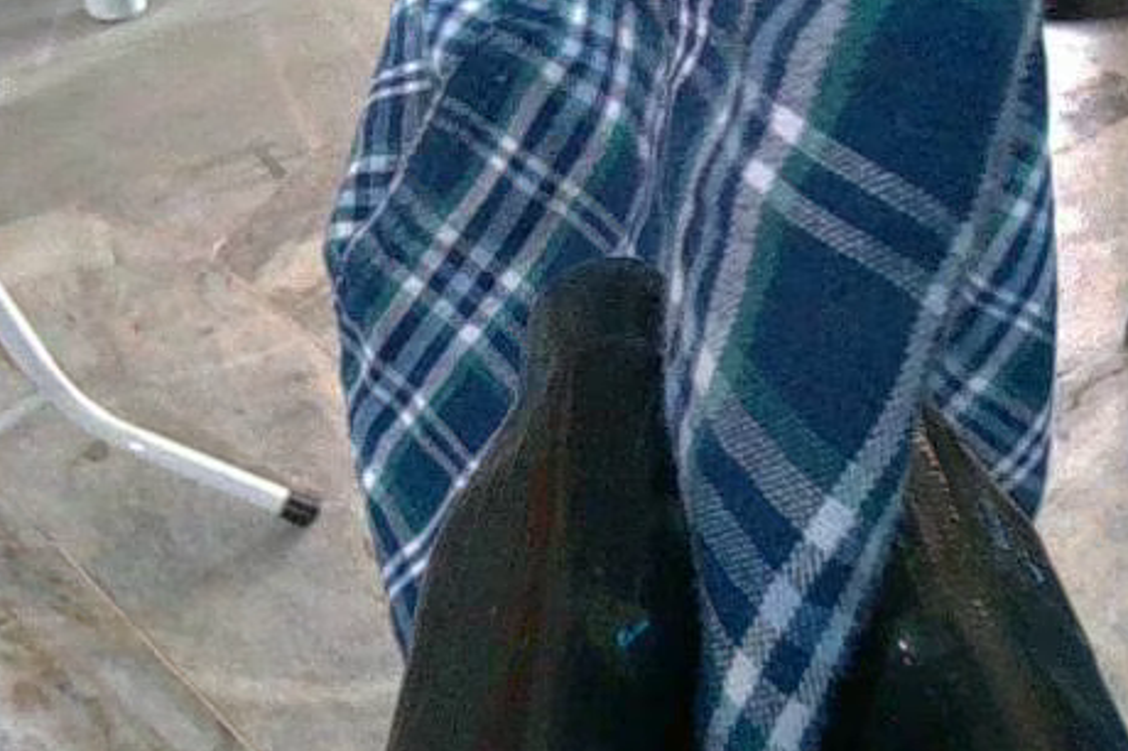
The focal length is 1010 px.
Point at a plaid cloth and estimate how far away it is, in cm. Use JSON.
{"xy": [714, 20], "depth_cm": 7.2}
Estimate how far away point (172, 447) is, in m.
0.852
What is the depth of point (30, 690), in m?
0.779
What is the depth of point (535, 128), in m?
0.137
